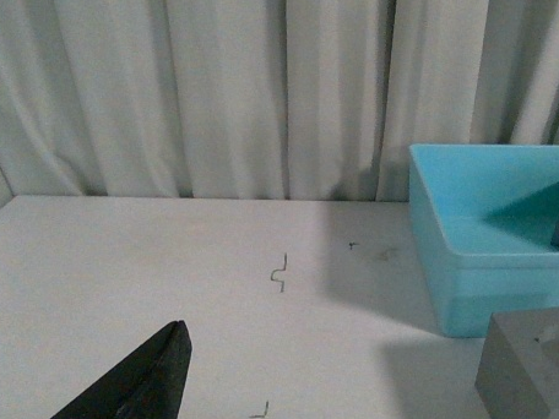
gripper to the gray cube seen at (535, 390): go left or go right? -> Right.
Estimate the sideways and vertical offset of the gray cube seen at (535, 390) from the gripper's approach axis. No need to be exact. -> Right 0.12 m, down 0.18 m.
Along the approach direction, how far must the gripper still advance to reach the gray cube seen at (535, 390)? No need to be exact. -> 0.14 m.
